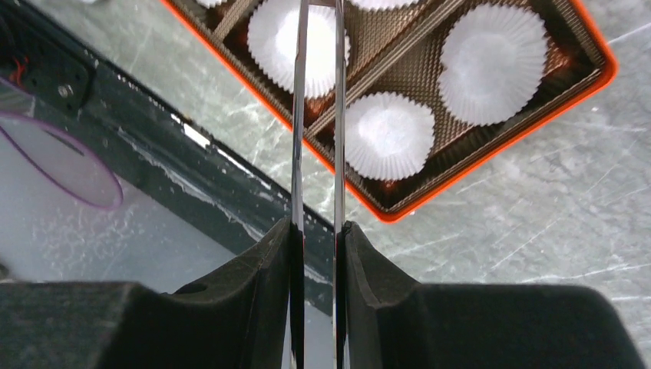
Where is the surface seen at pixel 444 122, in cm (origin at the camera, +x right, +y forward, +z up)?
(10.0, 29.4, 5.3)

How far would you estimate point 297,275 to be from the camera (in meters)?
0.134

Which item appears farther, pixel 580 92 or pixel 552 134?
pixel 552 134

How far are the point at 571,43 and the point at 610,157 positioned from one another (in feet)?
0.421

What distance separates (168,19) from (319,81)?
0.156 m

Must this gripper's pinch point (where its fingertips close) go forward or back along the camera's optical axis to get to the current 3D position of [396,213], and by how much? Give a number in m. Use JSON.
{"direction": "forward", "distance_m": 0.149}

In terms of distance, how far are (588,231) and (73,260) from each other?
67.4cm

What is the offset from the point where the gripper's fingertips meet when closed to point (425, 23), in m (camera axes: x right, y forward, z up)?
(0.071, 0.079, 0.128)

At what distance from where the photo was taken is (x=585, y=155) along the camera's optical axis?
296 millimetres

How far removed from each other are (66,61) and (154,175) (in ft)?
0.464

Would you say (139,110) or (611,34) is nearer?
(611,34)

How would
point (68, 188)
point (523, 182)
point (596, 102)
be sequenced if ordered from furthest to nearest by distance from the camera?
1. point (68, 188)
2. point (523, 182)
3. point (596, 102)

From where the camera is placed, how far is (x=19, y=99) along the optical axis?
0.374 metres

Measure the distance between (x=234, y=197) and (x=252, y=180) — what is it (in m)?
0.034

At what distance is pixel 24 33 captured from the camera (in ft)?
1.074

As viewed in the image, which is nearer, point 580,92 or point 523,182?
point 580,92

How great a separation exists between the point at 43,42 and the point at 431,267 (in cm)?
47.2

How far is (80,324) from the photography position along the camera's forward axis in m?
0.030

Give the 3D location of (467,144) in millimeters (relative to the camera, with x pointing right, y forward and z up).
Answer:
(115, 281, 32)

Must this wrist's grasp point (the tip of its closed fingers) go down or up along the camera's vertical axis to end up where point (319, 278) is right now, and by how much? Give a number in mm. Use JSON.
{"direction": "down", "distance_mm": 102}

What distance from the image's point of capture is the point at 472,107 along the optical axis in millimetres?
269

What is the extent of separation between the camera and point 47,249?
1.634 feet

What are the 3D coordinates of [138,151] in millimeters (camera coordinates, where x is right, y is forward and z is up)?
(-220, 378, 35)

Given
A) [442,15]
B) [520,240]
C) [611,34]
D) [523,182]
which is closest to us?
[442,15]

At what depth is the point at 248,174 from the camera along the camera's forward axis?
14.61 inches

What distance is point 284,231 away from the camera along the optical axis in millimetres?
124

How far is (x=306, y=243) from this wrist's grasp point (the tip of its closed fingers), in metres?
0.260
